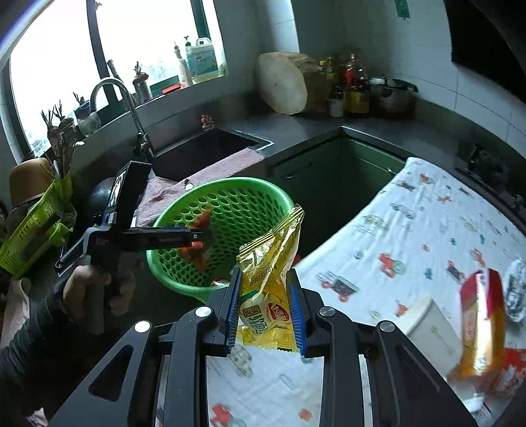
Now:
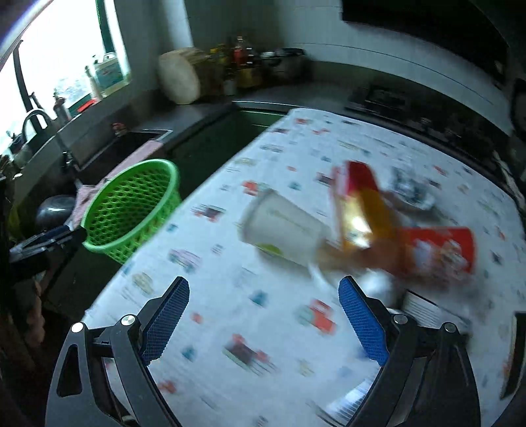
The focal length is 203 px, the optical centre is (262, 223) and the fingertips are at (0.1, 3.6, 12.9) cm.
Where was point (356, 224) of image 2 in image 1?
[485, 352]
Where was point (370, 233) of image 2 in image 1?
[491, 363]
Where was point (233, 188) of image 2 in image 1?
[367, 259]
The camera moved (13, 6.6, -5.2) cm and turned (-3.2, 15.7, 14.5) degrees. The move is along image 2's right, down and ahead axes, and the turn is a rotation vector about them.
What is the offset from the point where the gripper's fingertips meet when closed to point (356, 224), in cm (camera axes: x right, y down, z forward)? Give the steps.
Same point in image 1: (485, 352)
Lens distortion: too large to triangulate
Depth: about 18.9 cm
Right of the camera: about 9.5 cm
Down from the camera: about 0.1 cm
Offset = (right, down, depth) - fingertips = (9.5, 0.1, 18.9) - (0.1, 3.6, 12.9) = (9.4, -3.5, 6.0) cm
Between the fingers? no
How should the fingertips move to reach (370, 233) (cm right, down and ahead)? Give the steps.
Same point in image 1: (491, 363)
Lens distortion: too large to triangulate
Depth: about 17.4 cm
Right of the camera: about 10.4 cm
Down from the camera: about 0.9 cm
Offset = (right, down, depth) - fingertips = (10.4, 0.9, 17.4) - (0.1, 3.6, 12.9) = (10.3, -2.7, 4.5) cm
Between the fingers? no
